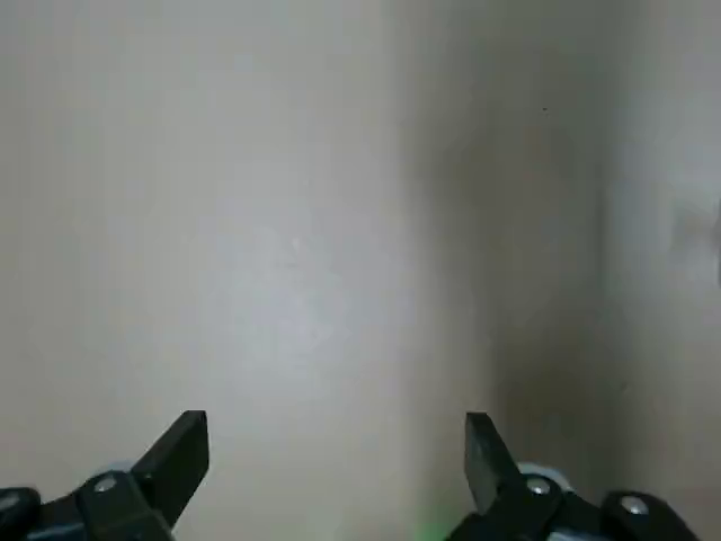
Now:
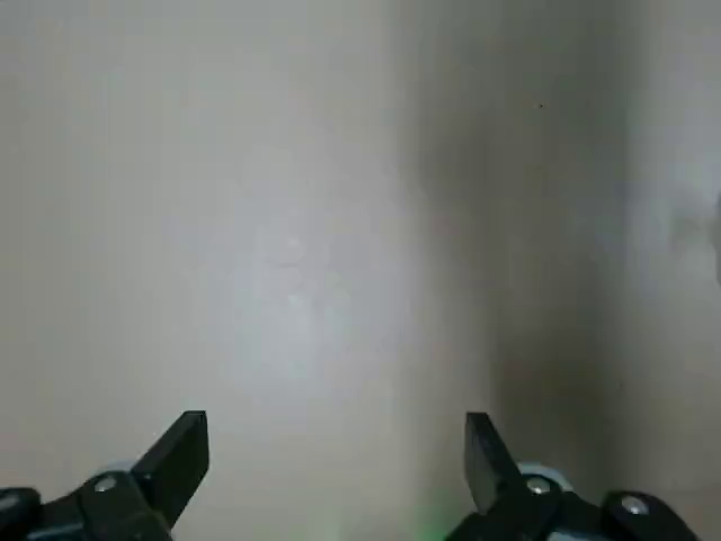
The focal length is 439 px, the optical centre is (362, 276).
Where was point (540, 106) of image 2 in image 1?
[541, 107]
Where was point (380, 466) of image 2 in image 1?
[380, 466]
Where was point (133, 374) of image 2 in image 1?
[133, 374]
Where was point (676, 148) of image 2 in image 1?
[676, 149]
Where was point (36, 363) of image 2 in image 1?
[36, 363]
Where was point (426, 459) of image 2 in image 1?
[426, 459]
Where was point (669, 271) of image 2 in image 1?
[669, 272]
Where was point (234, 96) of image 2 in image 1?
[236, 96]
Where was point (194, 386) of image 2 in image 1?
[194, 386]
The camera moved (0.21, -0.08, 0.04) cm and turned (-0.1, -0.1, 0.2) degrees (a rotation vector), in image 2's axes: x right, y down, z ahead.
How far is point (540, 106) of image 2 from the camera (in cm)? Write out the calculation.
Same point in image 1: (541, 107)
Lens distortion: small
Without the rotation = (541, 107) rotated by (0.1, 0.1, -0.2) degrees = (541, 105)
Disparity in x = 541 - 540 = 1 px, too small to triangulate
Depth ≈ 52.8 cm
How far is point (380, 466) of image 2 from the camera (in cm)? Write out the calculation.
Same point in image 1: (380, 466)
Lens distortion: small
Without the rotation = (380, 466) rotated by (0.1, 0.1, -0.2) degrees = (381, 465)
Disparity in x = 381 - 380 = 1 px, too small to triangulate
Depth ≈ 64.4 cm
